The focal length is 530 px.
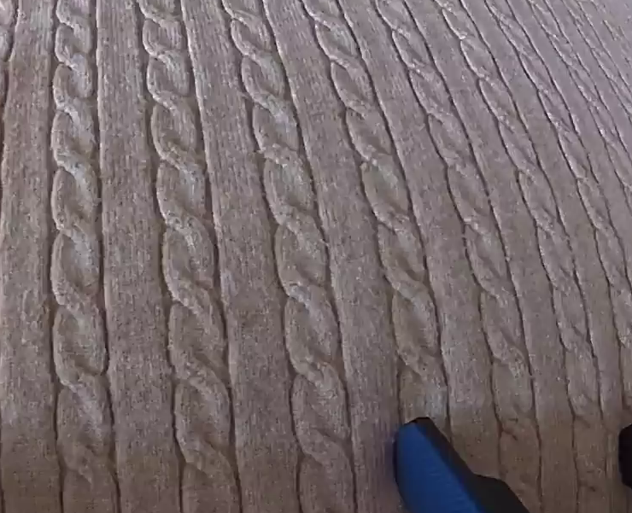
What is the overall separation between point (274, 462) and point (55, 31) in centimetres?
13.6

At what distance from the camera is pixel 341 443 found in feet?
0.36

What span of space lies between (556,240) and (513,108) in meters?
0.05

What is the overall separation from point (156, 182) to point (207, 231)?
1.8 centimetres

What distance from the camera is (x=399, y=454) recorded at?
0.11 metres

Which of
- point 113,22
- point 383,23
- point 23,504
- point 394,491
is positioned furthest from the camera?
point 383,23

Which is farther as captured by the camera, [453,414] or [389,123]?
[389,123]

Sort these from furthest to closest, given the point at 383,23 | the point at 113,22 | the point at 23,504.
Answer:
the point at 383,23, the point at 113,22, the point at 23,504

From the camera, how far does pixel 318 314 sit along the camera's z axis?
12.0cm

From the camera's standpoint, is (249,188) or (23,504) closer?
(23,504)

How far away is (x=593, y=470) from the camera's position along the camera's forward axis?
0.12 m

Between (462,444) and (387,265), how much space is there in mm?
47

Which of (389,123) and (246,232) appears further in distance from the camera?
(389,123)

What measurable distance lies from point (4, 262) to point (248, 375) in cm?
6.2

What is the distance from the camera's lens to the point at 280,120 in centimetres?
13.8

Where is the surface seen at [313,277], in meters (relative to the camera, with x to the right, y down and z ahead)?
(0.000, 0.005, 0.123)

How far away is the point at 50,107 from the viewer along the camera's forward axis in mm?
123

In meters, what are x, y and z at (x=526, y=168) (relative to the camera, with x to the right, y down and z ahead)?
(0.068, -0.027, 0.155)

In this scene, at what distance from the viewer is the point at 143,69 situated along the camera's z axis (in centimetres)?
13.5

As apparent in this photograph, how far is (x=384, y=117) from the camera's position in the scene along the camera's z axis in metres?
0.15

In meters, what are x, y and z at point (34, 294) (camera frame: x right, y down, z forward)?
(-0.062, 0.008, 0.104)

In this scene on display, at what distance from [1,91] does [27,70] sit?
0.01 meters

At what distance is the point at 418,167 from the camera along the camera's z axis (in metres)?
0.14
